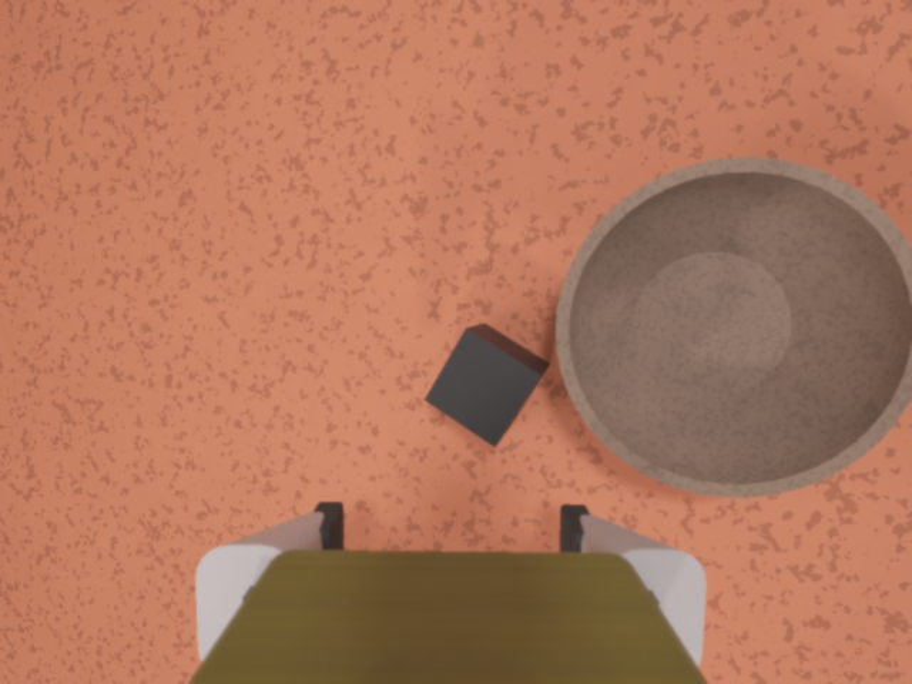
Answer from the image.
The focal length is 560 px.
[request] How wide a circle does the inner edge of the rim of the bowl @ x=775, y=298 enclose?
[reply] 0.090 m.
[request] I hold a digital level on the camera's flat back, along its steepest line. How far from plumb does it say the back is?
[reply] 73°.
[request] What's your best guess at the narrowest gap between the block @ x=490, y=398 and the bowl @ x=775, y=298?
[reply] 0.009 m.
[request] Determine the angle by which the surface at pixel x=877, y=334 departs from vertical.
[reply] 29°.
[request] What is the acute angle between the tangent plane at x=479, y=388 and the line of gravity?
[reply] 90°.
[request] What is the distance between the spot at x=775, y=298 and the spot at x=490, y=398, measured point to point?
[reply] 0.100 m.
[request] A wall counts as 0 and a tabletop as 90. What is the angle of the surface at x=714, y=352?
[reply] 90°.
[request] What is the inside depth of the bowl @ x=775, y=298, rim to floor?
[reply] 0.031 m.
